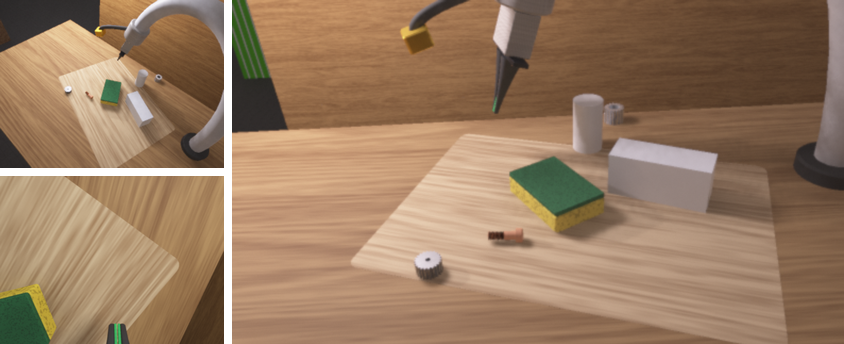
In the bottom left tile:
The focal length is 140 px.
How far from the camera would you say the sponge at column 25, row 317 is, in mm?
156 mm
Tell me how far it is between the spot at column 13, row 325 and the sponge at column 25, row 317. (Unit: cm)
1.8 cm
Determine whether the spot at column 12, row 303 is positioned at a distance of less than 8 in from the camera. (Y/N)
Y
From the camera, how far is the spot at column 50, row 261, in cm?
17.0 cm
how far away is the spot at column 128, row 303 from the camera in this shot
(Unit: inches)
7.4 in
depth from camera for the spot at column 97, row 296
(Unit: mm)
183 mm
